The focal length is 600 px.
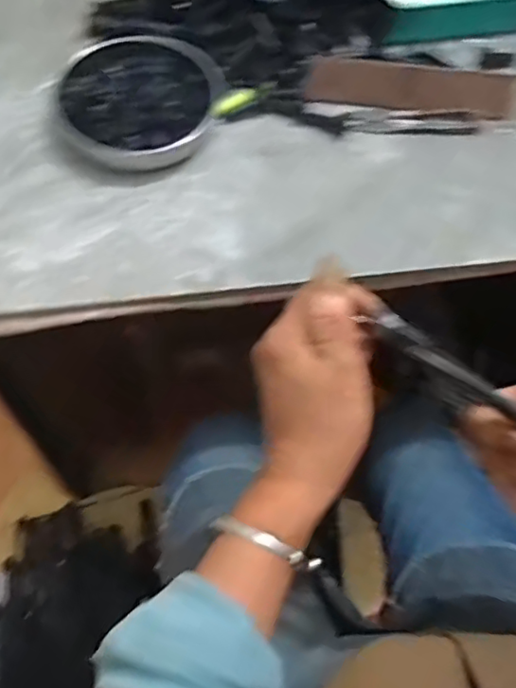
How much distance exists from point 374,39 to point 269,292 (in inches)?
12.47

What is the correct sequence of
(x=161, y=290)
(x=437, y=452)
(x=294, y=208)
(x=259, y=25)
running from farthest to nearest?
1. (x=437, y=452)
2. (x=259, y=25)
3. (x=294, y=208)
4. (x=161, y=290)

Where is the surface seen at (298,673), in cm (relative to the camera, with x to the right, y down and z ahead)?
(2.9, 25.5, 46.0)

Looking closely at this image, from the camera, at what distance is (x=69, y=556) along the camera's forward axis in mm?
1012

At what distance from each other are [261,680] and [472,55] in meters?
0.586

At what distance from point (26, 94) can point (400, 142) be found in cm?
34.3

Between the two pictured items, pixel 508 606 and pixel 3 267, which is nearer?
pixel 3 267

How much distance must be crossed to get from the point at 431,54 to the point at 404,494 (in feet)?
1.456

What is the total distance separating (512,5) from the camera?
61.8 centimetres

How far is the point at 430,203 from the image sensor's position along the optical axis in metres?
0.507

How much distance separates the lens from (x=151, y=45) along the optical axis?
54.7 cm

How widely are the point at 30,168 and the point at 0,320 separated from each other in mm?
146

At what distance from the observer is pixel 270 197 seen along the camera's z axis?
1.655ft

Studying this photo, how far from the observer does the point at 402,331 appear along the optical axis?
0.329 metres

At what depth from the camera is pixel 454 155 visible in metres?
0.539

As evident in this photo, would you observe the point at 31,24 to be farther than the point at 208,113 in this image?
Yes

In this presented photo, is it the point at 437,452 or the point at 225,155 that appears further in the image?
the point at 437,452

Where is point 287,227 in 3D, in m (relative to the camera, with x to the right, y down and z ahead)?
(0.021, -0.094, 0.491)

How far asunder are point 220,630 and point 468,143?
1.496 feet

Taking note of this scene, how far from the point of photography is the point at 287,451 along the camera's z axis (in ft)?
1.052

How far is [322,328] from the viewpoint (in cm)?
31.5

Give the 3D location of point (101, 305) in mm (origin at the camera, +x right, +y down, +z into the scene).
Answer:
(-119, -29, 443)

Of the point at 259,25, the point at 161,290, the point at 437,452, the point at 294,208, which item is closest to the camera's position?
the point at 161,290
